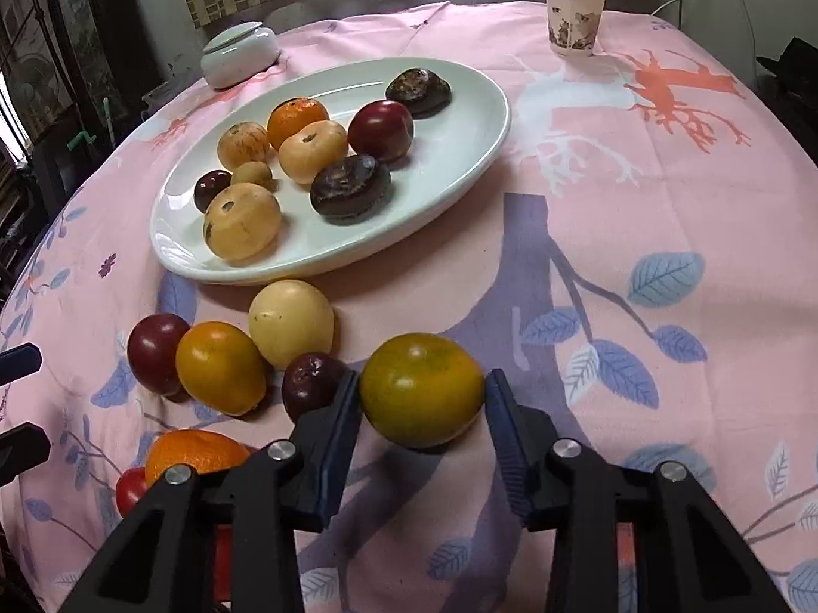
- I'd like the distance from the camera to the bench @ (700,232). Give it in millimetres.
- Maybe 152 mm.
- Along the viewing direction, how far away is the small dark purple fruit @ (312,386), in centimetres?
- About 12 cm.
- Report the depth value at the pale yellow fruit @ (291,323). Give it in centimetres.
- Close to 13 cm.
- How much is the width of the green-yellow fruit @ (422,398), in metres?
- It measures about 0.04 m.
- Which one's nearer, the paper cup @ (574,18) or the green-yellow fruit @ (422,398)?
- Closer: the green-yellow fruit
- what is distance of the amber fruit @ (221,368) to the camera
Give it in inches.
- I'd estimate 5 in.
